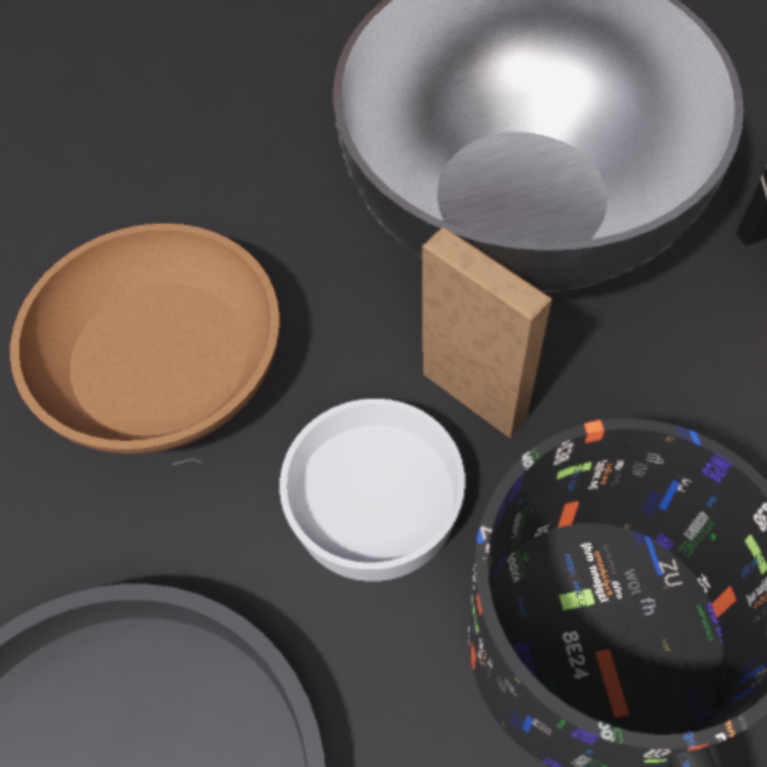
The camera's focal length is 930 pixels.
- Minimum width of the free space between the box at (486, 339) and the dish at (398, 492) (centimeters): 1.8
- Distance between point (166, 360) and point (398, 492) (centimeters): 9.7
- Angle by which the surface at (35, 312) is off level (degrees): 74
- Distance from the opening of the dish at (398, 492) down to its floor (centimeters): 1.3
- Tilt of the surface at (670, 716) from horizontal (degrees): 0
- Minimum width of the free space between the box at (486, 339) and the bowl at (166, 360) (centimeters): 4.9
